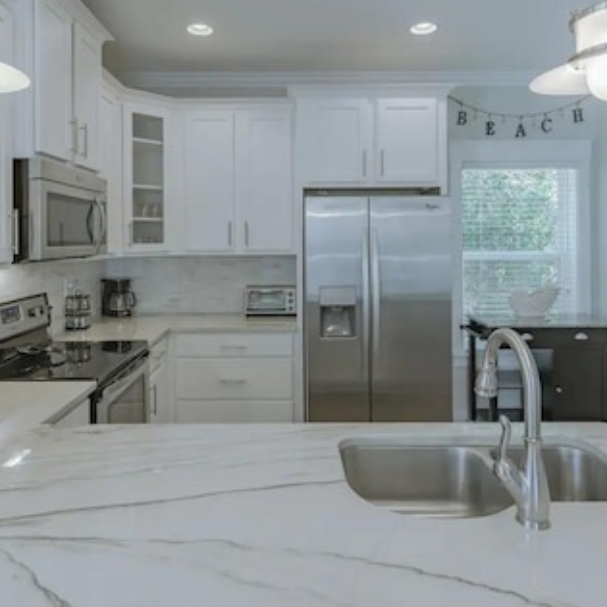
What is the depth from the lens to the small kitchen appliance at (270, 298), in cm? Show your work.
Edge pixels: (244, 301), (296, 300)
Real size parallel to the image plane: about 36.3 cm
Size in pixels = sqrt((296 - 244)^2 + (301 - 300)^2) = 52 px
Focal length: about 580 px
Depth = focal length * real size / size in pixels = 580 * 36.3 / 52 = 404.9 cm
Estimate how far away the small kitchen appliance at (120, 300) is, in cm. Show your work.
Edge pixels: (118, 277), (118, 317)
Real size parallel to the image plane: about 28.0 cm
Size in pixels = 317 - 277 = 40 px
Depth = focal length * real size / size in pixels = 580 * 28.0 / 40 = 406.0 cm
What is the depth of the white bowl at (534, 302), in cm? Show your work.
Edge pixels: (509, 301), (559, 293)
Real size parallel to the image plane: about 34.1 cm
Size in pixels = sqrt((559 - 509)^2 + (301 - 293)^2) = 51 px
Depth = focal length * real size / size in pixels = 580 * 34.1 / 51 = 387.8 cm
